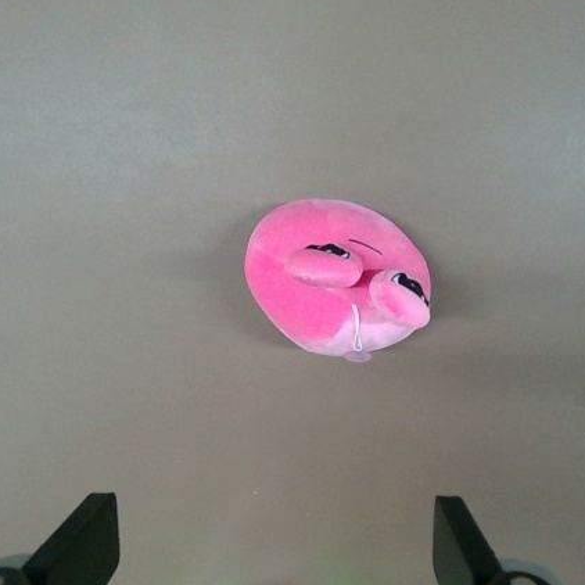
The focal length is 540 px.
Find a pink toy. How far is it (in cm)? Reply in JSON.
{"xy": [329, 273], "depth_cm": 41.8}
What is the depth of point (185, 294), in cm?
61.1
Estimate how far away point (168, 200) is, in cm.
58.6
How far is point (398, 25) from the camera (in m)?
0.543
